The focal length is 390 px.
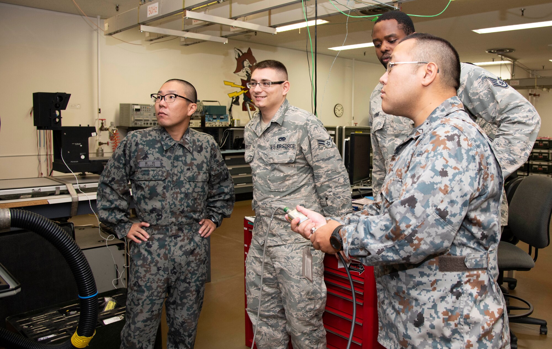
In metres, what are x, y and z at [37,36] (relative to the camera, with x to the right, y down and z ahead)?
(-3.42, -1.99, 5.60)

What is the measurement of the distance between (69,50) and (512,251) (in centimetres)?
618

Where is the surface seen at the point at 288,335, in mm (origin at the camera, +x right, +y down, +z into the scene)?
(65, 839, 2033)

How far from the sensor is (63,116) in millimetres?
5809

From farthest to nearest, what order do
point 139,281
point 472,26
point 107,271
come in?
point 472,26
point 107,271
point 139,281

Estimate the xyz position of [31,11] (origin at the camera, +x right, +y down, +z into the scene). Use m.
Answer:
(-3.48, -2.32, 5.55)

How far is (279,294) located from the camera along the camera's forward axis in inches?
77.9

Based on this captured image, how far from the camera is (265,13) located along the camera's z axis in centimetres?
565

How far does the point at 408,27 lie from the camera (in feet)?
6.38

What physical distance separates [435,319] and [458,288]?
3.9 inches

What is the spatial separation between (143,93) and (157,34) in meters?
1.06

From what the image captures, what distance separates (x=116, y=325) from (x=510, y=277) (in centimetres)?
329

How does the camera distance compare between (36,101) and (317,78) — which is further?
(317,78)

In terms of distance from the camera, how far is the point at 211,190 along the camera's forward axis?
225 centimetres

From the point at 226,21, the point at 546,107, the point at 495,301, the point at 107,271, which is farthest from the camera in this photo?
the point at 546,107

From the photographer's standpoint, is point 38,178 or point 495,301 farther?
point 38,178

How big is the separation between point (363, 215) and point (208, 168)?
3.74ft

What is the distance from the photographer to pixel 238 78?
314 inches

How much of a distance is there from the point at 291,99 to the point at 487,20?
4.07 m

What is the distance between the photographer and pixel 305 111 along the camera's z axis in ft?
6.81

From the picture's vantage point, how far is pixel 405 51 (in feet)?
3.62

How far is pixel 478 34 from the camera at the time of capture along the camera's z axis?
7344mm

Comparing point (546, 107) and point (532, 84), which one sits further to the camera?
point (546, 107)
